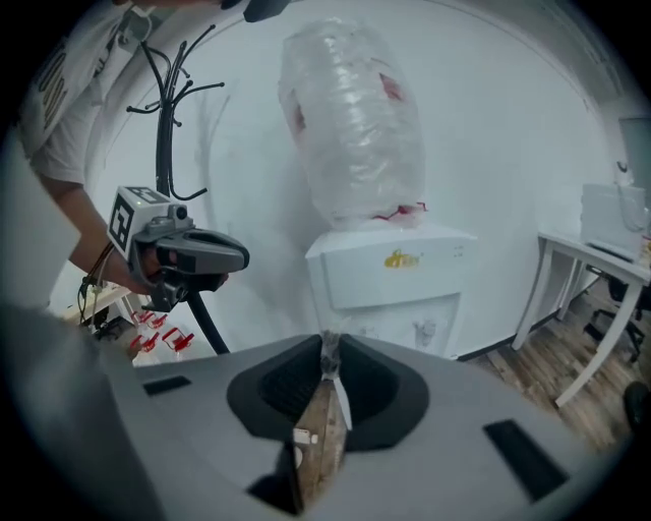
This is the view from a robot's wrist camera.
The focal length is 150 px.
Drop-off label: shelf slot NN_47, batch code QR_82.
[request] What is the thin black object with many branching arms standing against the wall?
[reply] It looks like a black coat rack with branching hooks.
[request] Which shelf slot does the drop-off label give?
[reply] The label gives shelf slot NN_47.
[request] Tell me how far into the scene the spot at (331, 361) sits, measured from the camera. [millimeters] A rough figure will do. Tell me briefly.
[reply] 103 mm, roughly.
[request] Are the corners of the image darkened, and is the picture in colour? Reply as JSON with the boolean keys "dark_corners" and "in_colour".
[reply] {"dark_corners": true, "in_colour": true}
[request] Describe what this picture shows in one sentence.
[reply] A wide-angle view from a gripper shows an indoor room with a white dispenser topped by a large clear plastic-wrapped container, a person holding a handheld device on the left, and a white table on the right.
